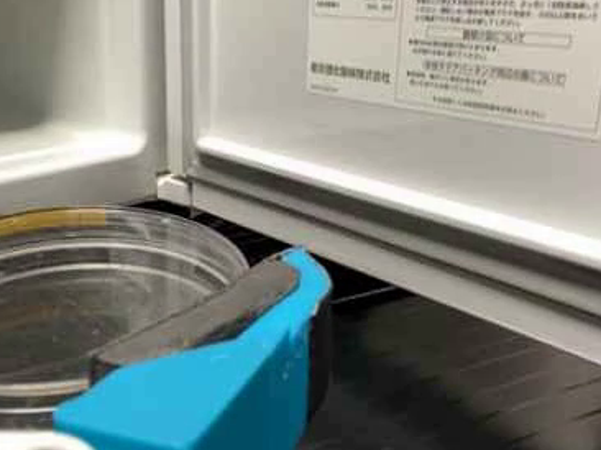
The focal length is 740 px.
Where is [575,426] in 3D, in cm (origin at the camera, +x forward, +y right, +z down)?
(32.4, 11.7, 8.6)

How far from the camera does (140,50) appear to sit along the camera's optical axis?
45.0 centimetres

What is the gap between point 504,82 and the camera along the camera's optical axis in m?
0.290

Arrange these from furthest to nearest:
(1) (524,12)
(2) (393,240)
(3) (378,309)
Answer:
(3) (378,309) → (2) (393,240) → (1) (524,12)

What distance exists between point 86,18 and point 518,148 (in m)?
0.309

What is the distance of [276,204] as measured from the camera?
1.353ft

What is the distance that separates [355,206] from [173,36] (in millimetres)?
168

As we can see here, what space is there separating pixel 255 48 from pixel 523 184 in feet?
0.568

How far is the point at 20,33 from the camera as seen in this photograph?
52.4 cm

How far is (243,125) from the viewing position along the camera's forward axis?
42.2 cm

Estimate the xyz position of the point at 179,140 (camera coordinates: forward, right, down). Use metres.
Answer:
(0.458, -0.075, -0.053)

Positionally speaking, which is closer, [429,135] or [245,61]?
[429,135]

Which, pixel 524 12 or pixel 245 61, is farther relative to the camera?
pixel 245 61

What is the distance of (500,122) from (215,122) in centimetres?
19.7

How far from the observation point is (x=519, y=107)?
288 mm

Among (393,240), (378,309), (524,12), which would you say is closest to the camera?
(524,12)

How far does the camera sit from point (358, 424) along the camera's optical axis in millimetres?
319

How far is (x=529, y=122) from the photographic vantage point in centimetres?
28.6

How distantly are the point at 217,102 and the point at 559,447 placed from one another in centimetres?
25.8

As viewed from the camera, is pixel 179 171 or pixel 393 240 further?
pixel 179 171

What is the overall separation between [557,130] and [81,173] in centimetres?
27.3

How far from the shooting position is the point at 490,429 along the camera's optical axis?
319 millimetres

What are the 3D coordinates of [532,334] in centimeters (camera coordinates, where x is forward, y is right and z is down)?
(30.8, 9.5, 4.5)
